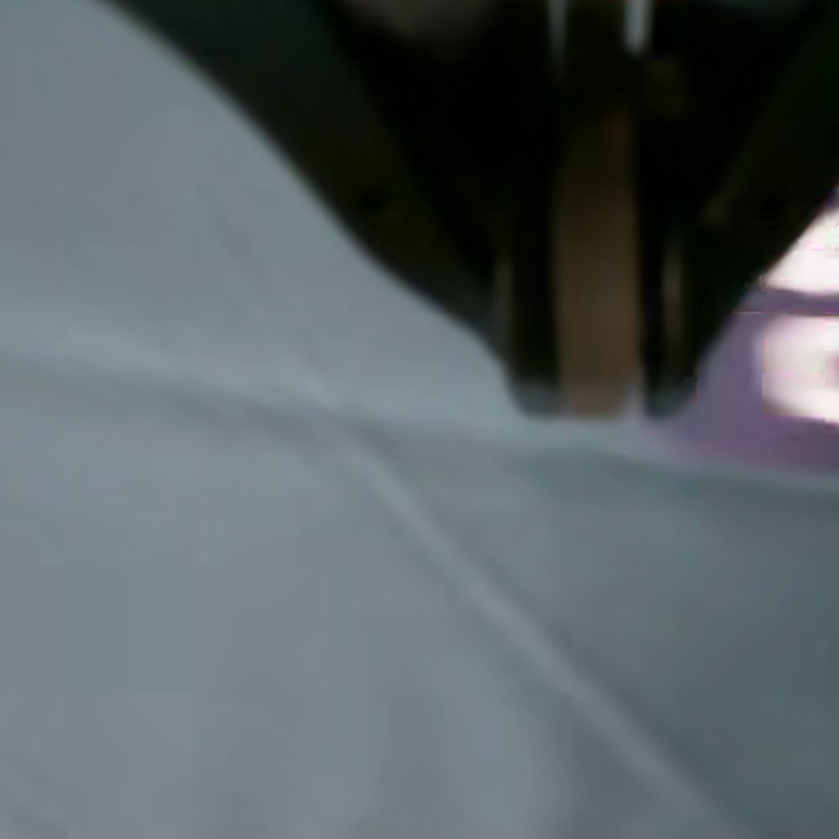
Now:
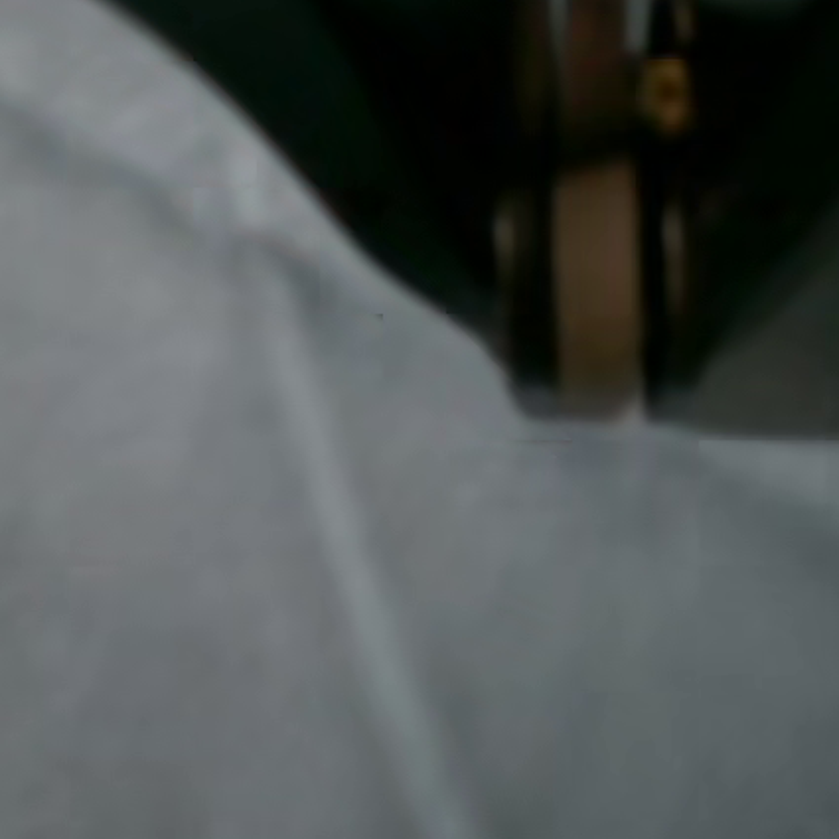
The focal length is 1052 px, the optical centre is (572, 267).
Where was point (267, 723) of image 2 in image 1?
[397, 670]
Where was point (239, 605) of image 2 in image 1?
[362, 622]
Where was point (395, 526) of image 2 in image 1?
[426, 564]
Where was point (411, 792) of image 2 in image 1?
[477, 680]
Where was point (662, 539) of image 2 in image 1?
[564, 533]
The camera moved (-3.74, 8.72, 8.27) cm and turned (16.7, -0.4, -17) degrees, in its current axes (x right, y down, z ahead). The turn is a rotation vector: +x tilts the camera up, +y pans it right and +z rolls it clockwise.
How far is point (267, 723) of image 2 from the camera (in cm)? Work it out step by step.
Same point in image 1: (397, 670)
Lens distortion: small
Without the rotation = (397, 670) rotated by (-16.7, 0.4, 17) degrees = (197, 986)
Disparity in y = 986 - 723 = 263 px
Pixels from centre = 986 - 267 = 719 px
Depth = (focal length * move down - pixels from centre * move ahead) / disparity = (1052 * 8.72 - 719 * 8.27) / 263 = (9173.44 - 5946.13) / 263 = 3227.31 / 263 = 12.3 cm
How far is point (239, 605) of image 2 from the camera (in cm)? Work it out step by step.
Same point in image 1: (362, 622)
Lens distortion: small
Without the rotation = (362, 622) rotated by (-16.7, 0.4, 17) degrees = (181, 912)
Disparity in y = 912 - 605 = 307 px
Pixels from centre = 912 - 267 = 645 px
Depth = (focal length * move down - pixels from centre * move ahead) / disparity = (1052 * 8.72 - 645 * 8.27) / 307 = (9173.44 - 5334.15) / 307 = 3839.29 / 307 = 12.5 cm
